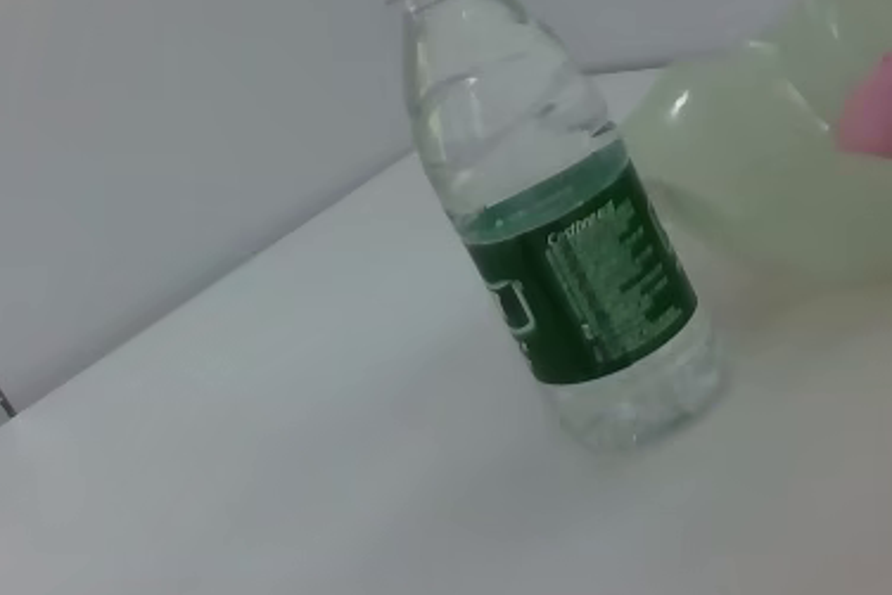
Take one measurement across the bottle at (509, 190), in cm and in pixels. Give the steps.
Actual size ≈ 5.8 cm
Edge pixels: (451, 221), (617, 135)
Size in pixels = √((617 − 451)² + (221 − 135)²) = 187 px
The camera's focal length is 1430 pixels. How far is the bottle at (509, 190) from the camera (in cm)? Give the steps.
Depth = focal length × actual size / size in pixels = 1430 × 5.8 / 187 = 44.4 cm
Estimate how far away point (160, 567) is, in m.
0.551
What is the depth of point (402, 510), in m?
0.495
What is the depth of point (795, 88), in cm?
60.2
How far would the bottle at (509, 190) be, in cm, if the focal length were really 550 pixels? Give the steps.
Depth = focal length × actual size / size in pixels = 550 × 5.8 / 187 = 17.1 cm
